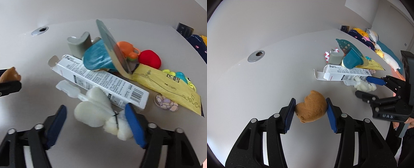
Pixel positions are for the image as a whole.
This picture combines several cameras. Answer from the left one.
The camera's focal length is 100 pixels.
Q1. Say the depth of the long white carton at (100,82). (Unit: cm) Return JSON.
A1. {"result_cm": 13.1}

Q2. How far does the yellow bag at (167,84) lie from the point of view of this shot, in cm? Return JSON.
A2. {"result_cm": 13.2}

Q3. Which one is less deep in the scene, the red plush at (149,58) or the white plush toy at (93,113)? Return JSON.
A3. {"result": "white plush toy"}

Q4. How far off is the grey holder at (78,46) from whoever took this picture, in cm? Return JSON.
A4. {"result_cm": 13.3}

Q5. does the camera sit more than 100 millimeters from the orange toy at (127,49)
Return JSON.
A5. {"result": true}

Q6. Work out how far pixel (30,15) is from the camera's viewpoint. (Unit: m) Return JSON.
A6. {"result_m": 0.228}

